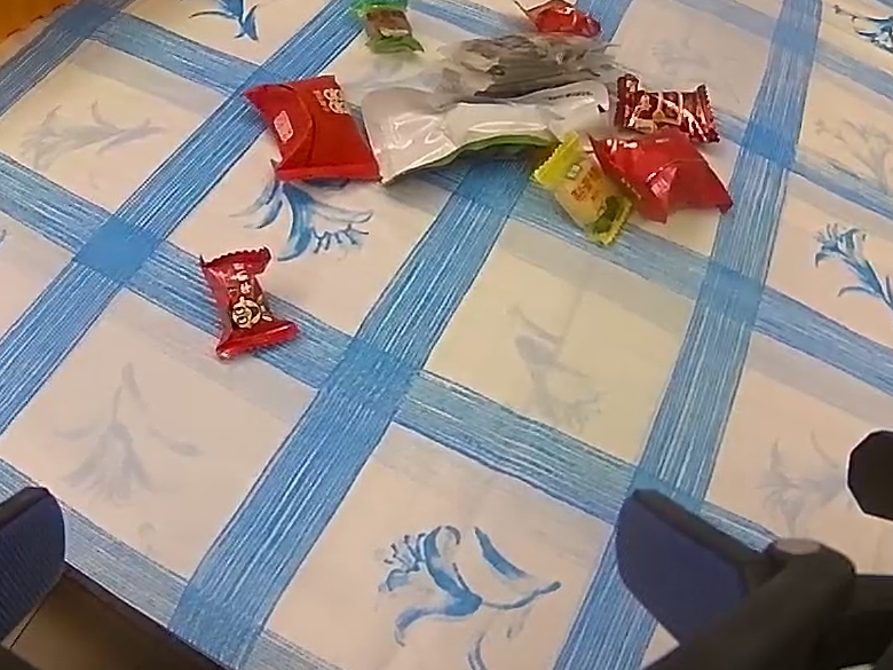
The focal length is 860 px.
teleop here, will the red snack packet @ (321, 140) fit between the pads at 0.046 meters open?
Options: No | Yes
Yes
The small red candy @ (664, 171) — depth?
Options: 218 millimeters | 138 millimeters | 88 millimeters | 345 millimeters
345 millimeters
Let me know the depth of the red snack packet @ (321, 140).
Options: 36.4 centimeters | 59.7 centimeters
36.4 centimeters
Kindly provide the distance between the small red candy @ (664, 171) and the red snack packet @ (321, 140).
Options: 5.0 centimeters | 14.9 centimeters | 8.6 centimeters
14.9 centimeters
